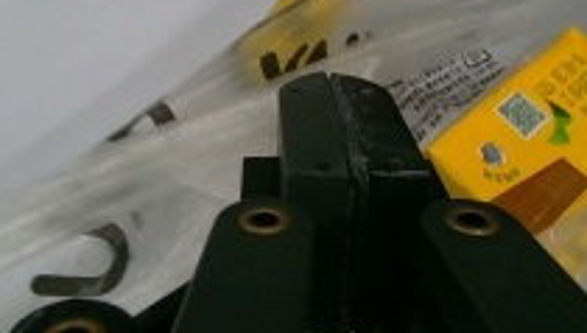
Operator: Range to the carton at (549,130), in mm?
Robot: Estimated at 139 mm.
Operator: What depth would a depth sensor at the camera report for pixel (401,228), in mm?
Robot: Roughly 82 mm from the viewpoint.
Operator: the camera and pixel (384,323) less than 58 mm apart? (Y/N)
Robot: N
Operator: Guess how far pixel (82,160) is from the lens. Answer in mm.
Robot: Close to 223 mm.
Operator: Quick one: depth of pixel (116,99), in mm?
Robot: About 237 mm from the camera.
